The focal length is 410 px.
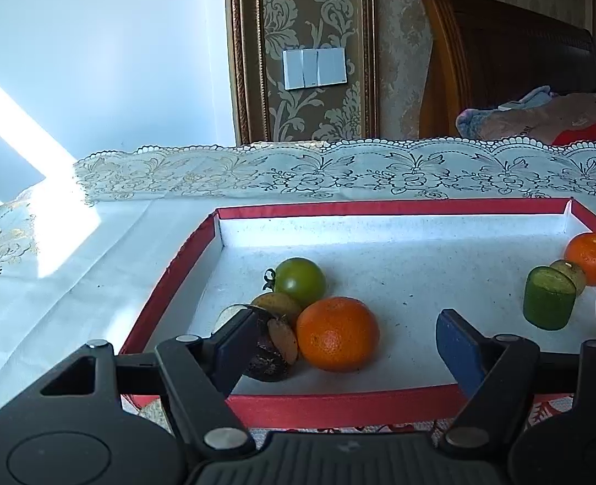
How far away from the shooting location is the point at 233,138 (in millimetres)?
847

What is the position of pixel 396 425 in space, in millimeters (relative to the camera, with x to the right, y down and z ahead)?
(44, 87, 178)

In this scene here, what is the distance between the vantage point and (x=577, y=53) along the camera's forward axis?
1.677 metres

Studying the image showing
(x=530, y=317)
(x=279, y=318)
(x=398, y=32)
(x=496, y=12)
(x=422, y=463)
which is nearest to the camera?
(x=422, y=463)

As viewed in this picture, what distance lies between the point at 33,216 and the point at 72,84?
379 millimetres

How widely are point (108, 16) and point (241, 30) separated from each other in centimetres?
27.9

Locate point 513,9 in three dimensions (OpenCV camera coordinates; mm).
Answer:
(828, -920, 1274)

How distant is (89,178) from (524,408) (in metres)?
0.621

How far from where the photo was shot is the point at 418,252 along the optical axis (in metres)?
0.309

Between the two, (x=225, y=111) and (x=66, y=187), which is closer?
(x=66, y=187)

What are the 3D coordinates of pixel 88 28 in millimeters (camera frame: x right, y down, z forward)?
(-421, -400, 649)

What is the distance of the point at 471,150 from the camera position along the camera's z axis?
52.8cm

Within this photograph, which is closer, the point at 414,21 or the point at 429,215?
the point at 429,215

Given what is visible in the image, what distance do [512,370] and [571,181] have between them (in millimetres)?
465

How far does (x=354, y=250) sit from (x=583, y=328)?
180mm

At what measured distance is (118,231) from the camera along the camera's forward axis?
1.268ft

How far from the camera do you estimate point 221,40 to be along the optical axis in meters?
0.754

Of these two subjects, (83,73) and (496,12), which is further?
(496,12)

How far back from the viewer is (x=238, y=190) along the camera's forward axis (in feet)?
1.521

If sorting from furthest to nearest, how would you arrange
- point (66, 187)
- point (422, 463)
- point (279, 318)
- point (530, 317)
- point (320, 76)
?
point (320, 76) → point (66, 187) → point (530, 317) → point (279, 318) → point (422, 463)

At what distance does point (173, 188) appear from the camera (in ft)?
1.607

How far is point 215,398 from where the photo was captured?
76mm

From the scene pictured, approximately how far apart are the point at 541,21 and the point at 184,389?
2.004 m
